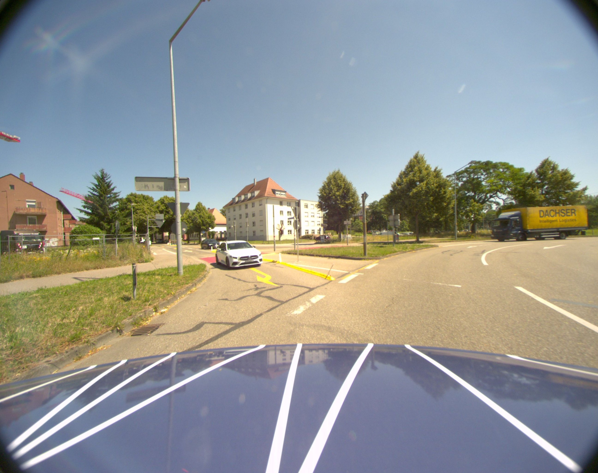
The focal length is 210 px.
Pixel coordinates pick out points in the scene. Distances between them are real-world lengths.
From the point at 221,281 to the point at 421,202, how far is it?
85.5ft

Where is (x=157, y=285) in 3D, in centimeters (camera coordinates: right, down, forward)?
(-496, 160, 728)

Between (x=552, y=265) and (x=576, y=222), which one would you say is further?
(x=576, y=222)

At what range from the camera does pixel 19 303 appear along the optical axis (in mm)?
5728

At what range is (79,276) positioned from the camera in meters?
10.2

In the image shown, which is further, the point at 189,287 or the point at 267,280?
the point at 267,280

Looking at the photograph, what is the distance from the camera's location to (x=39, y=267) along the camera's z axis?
9.92m

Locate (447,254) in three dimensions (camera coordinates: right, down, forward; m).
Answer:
(9.01, 0.94, 12.87)

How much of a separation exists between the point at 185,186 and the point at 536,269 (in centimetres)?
1308

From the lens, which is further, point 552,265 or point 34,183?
point 34,183

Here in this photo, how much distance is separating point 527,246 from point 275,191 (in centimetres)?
5055

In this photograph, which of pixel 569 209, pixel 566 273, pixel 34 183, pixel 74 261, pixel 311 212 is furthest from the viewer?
pixel 311 212

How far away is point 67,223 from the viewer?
3843 cm

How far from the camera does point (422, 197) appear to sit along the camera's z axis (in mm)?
25143

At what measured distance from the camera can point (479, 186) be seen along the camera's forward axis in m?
40.3

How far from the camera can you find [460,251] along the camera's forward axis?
14072 mm

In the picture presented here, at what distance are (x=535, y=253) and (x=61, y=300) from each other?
19326 millimetres

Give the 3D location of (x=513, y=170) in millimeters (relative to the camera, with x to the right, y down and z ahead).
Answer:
(37670, -12001, 37152)

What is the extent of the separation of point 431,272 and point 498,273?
187 cm

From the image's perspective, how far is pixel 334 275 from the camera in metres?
7.95

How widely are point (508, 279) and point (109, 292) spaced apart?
12.0 meters

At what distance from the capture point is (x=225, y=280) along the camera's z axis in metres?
8.50

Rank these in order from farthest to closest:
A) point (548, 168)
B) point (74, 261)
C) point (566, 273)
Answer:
point (548, 168), point (74, 261), point (566, 273)
